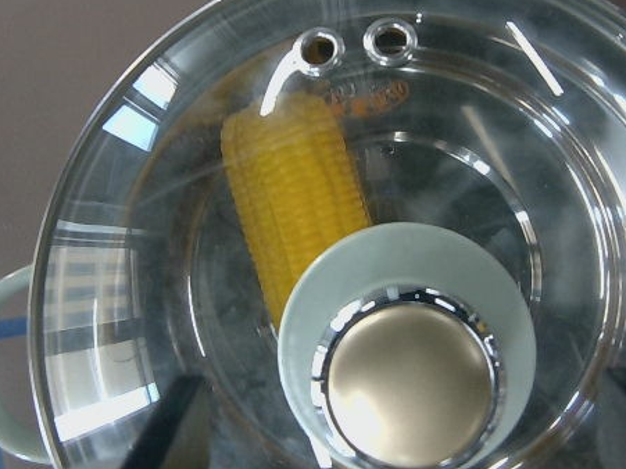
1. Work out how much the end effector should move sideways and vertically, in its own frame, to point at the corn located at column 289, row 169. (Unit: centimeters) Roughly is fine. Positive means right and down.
-4, -4
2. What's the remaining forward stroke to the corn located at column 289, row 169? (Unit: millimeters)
90
